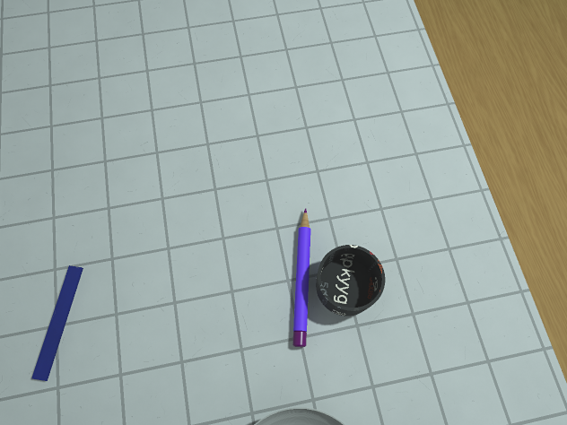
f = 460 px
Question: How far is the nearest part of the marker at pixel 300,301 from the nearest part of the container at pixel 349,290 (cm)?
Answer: 0.7

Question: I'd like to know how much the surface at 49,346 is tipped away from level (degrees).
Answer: 0

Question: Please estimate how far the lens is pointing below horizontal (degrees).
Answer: 68

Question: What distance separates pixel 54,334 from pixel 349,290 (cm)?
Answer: 26.4

